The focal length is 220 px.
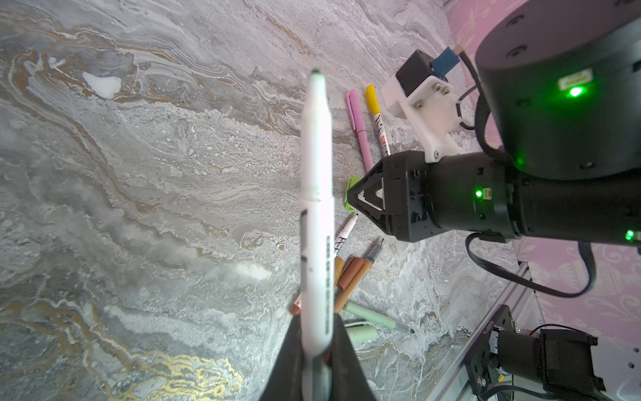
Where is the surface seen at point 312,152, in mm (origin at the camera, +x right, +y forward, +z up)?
(-1, 61, 11)

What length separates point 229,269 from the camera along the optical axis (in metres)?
0.194

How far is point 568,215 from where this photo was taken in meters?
0.117

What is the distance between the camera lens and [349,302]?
25.0cm

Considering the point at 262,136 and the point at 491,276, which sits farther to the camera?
the point at 491,276

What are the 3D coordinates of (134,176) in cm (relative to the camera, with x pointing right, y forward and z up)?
(-13.9, 16.9, 1.4)

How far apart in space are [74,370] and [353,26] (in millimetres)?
467

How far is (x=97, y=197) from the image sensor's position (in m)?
0.156

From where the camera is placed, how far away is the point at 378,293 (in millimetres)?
286

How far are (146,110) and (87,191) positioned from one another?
71mm

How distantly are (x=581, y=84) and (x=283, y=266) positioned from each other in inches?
8.47

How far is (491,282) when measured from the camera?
46.9cm

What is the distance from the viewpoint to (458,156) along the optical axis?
0.174m

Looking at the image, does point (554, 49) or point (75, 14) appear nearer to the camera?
point (554, 49)

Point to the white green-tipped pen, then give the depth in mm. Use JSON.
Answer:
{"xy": [315, 208], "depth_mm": 62}

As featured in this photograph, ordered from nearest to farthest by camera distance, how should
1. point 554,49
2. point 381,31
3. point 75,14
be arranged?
point 554,49, point 75,14, point 381,31

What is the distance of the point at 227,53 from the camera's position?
23.1cm

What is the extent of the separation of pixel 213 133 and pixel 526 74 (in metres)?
0.215
